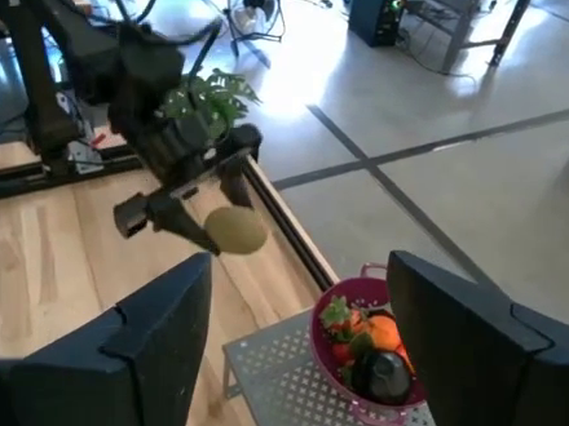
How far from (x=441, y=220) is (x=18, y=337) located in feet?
6.453

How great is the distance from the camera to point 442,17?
3343 millimetres

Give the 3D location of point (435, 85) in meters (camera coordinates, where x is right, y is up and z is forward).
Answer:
(1.135, 0.963, 3.204)

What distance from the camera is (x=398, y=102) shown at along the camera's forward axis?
297.9 centimetres

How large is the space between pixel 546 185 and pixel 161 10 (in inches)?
128.25

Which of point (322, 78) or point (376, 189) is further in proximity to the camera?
point (322, 78)

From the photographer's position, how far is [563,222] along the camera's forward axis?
2256 millimetres

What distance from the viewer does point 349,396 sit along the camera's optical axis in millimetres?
416

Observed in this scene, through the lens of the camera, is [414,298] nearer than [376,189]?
Yes

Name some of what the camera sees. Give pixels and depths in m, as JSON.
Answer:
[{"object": "kiwi", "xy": [236, 231], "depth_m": 0.431}, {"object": "bowl", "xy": [369, 347], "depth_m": 0.452}]

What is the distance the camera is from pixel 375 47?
360.0cm

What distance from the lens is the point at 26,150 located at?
0.892m

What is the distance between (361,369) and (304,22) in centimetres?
391.2

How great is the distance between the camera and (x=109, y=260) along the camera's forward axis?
729 mm

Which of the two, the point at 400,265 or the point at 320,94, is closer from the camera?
the point at 400,265

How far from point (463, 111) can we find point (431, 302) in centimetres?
322.3

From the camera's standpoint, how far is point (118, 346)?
0.061 meters

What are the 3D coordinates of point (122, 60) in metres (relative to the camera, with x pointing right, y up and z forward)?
(-0.154, 0.145, 0.391)
